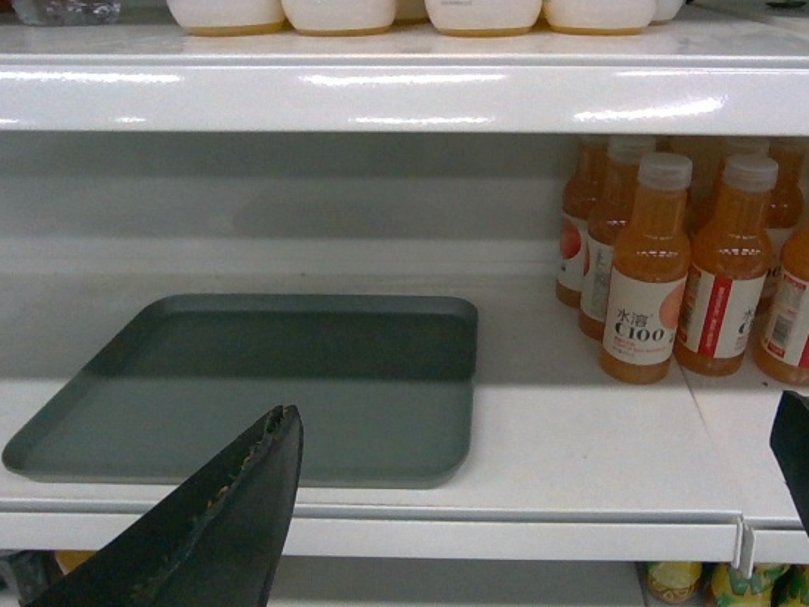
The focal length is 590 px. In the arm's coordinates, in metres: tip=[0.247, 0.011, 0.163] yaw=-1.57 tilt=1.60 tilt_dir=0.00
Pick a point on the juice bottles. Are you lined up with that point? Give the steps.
Juice bottles: pixel (693, 277)
Spot straight below the gripper: below the image
Gap right in the image ≈ 0.166 m
Gap up in the image ≈ 0.374 m
Image right, in the arm's axes = (cos(yaw), sin(yaw)) = (cos(-1.57), sin(-1.57)) = (0.001, -1.000)
Image up, in the arm's axes = (-sin(yaw), cos(yaw)) = (1.000, 0.001)
Move = gap right × image right + gap up × image up = 0.166 × (0.001, -1.000) + 0.374 × (1.000, 0.001) = (0.374, -0.166) m
Goal = tip + move = (0.247, 0.011) + (0.374, -0.166) = (0.621, -0.155) m
Distance to move = √(0.374² + (-0.166)²) = 0.409 m
Lined up (within 0.02 m)? 0.409 ≥ 0.02, so no
